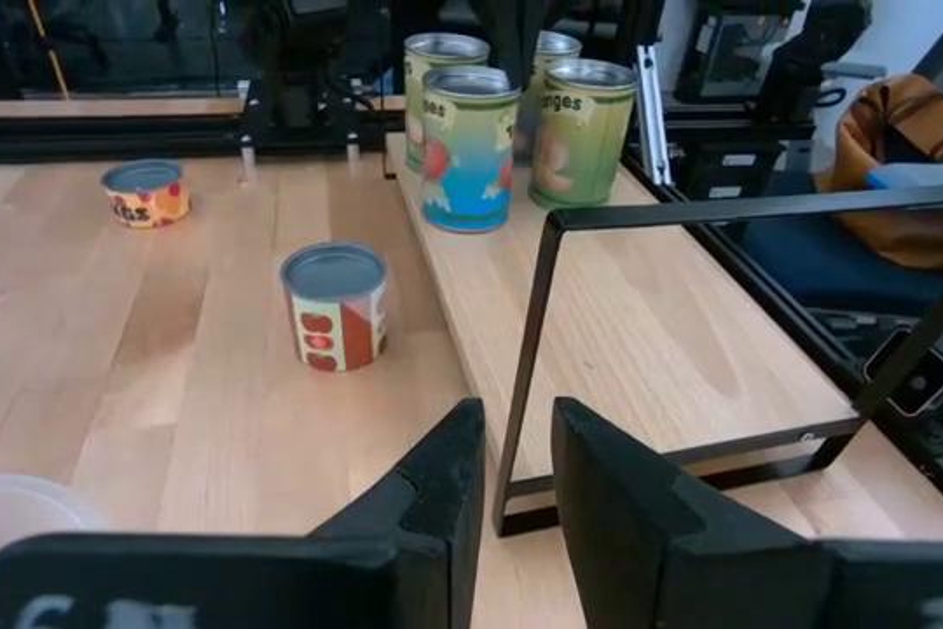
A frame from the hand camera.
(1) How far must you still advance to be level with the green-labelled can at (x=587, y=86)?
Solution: 321 mm.
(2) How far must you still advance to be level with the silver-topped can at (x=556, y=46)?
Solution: 417 mm.
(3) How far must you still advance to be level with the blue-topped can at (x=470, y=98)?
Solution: 279 mm.
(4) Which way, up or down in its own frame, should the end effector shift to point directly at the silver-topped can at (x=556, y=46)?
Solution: Up.
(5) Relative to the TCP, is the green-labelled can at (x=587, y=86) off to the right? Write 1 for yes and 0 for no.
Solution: 1
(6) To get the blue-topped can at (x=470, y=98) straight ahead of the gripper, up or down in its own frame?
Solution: Up.
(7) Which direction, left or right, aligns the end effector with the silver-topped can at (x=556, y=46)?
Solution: Right.
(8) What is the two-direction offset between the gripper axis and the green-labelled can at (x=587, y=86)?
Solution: Right: 74 mm, up: 74 mm.
